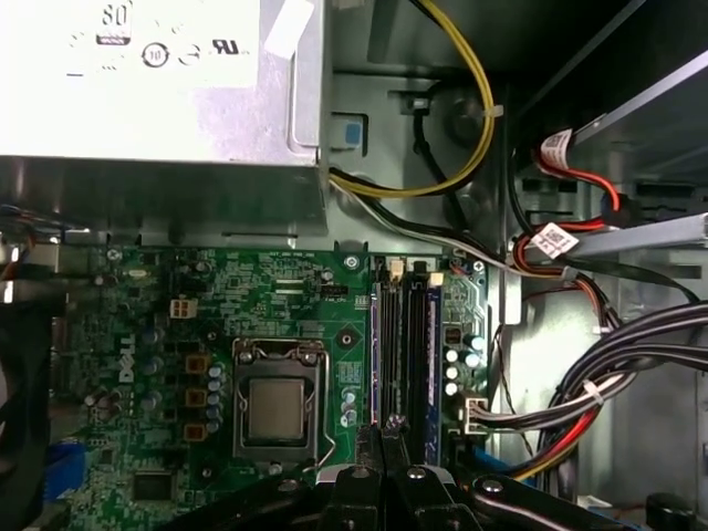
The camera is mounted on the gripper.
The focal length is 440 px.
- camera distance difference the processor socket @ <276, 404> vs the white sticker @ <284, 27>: 13.0 cm
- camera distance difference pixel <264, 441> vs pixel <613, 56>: 6.8 cm
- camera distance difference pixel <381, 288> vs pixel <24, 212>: 5.6 cm
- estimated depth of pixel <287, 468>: 23.9 cm
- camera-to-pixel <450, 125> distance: 26.5 cm
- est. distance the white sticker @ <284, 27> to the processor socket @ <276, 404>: 18.7 cm
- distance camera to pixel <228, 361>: 24.3 cm
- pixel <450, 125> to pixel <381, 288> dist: 10.9 cm
